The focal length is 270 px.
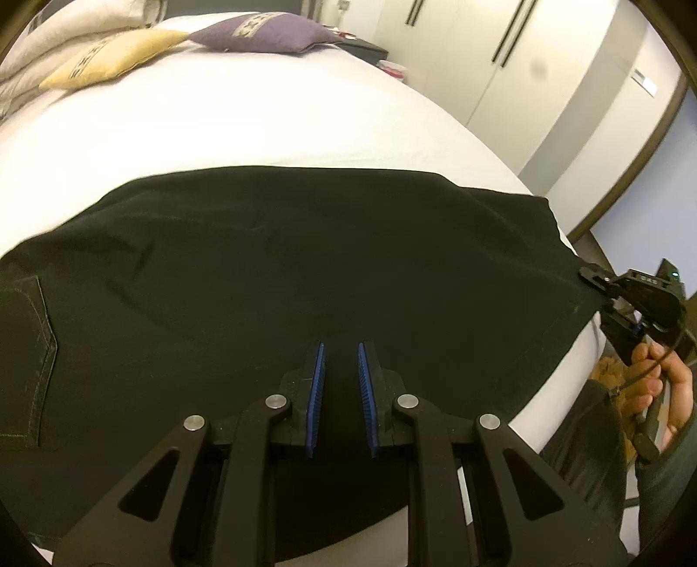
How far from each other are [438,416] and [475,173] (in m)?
0.473

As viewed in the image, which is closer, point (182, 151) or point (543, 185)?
point (182, 151)

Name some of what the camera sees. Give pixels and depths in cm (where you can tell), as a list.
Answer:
- purple cushion [261, 32]
- yellow cushion [113, 52]
- white bed [261, 127]: 33.6 cm

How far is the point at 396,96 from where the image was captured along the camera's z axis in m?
0.567

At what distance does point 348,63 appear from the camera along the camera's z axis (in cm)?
69.8

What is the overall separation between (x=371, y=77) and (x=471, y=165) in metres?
0.462

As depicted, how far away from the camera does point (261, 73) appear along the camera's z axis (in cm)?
48.5

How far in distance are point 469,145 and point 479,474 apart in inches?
24.25

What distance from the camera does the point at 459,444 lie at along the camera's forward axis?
6.5 cm

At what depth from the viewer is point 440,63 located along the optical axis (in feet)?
4.245

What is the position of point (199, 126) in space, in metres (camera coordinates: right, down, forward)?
(-0.209, -0.230, 0.312)

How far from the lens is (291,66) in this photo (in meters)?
0.559

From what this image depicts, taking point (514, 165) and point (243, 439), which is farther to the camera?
point (514, 165)

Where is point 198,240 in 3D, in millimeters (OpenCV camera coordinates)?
(-93, -28, 159)

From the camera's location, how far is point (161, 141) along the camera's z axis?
27.9cm

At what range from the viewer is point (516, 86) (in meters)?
0.911

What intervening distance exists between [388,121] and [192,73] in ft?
1.663
